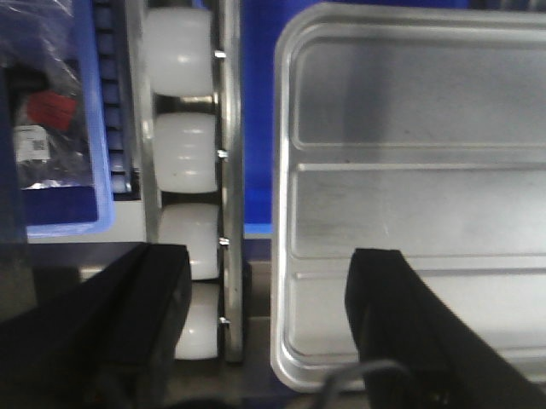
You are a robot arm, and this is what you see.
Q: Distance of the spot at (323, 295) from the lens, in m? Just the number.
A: 0.183
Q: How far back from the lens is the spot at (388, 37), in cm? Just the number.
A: 15.0
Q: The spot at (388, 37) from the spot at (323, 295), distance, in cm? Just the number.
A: 10.6
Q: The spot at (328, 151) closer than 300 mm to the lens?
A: Yes
